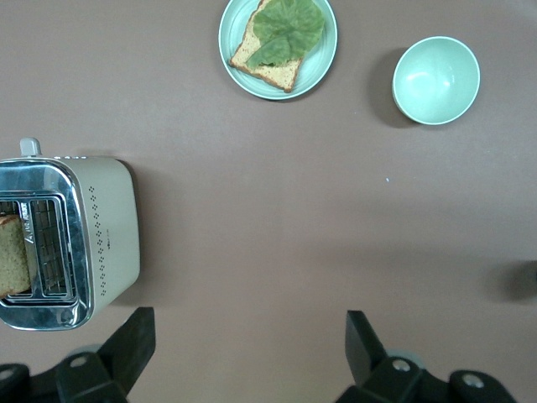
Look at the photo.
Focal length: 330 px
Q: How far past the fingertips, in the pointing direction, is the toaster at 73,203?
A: Moving straight along its axis, the tool tip reaches the level of the toaster at 73,203 after 28.2 cm.
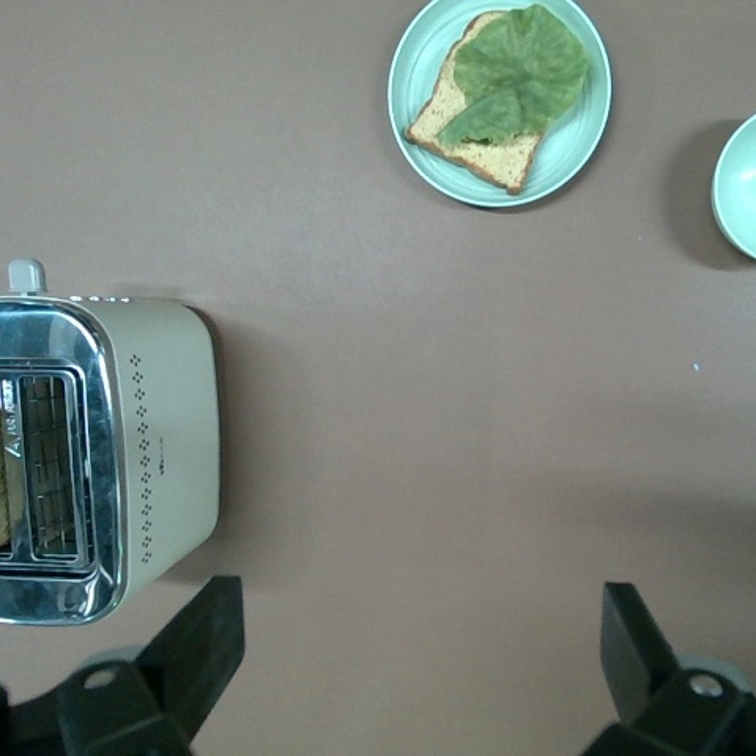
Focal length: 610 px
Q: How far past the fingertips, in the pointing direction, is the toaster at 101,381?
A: Moving straight along its axis, the tool tip reaches the level of the toaster at 101,381 after 27.9 cm.
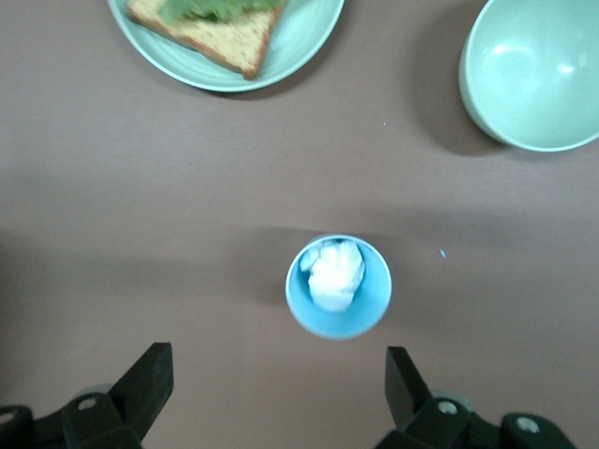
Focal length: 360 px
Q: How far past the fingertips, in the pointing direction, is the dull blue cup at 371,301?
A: Moving straight along its axis, the tool tip reaches the level of the dull blue cup at 371,301 after 13.3 cm.
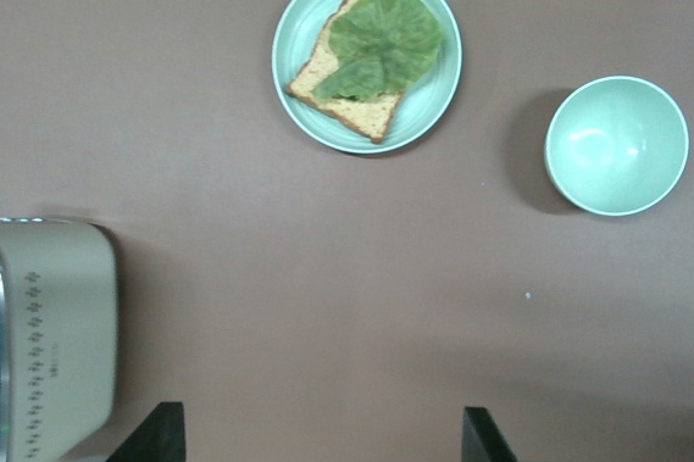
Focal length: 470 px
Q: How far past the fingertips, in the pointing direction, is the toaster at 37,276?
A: Moving straight along its axis, the tool tip reaches the level of the toaster at 37,276 after 25.2 cm.
